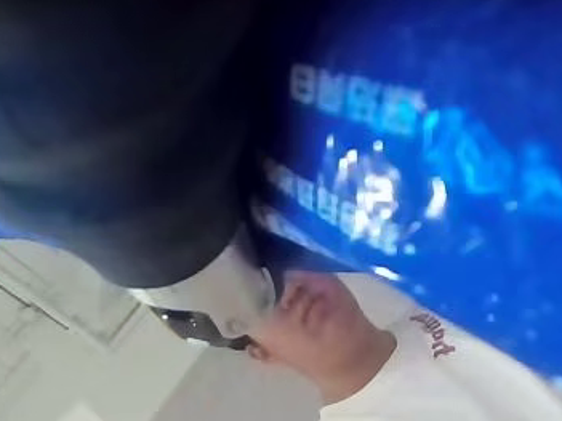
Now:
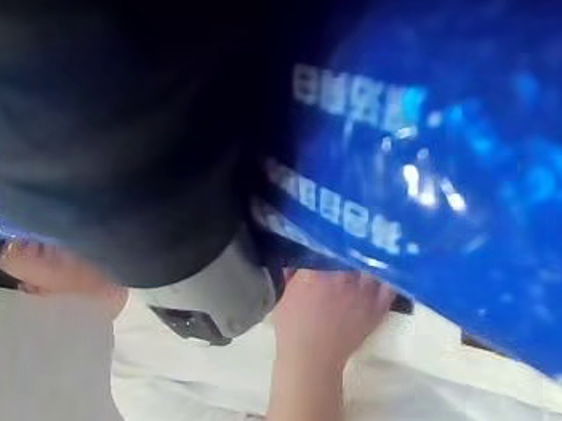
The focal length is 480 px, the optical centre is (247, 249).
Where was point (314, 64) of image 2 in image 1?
on the gripper
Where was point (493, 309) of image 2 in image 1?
on the gripper
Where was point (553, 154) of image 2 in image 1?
moved
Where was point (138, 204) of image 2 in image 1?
on the gripper
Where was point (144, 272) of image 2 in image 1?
on the gripper
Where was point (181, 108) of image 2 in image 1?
on the gripper
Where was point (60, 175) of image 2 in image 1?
on the gripper
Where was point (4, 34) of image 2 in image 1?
on the gripper
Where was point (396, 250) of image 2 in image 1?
on the gripper
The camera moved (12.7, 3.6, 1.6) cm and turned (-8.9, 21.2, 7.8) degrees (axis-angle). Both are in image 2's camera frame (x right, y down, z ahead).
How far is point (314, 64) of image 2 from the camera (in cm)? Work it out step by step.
In image 1: it moves with the camera, so can't triangulate
Depth by eye ≈ 6.5 cm
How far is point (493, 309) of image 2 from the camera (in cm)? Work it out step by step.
In image 1: it moves with the camera, so can't triangulate
Depth by eye ≈ 5.8 cm
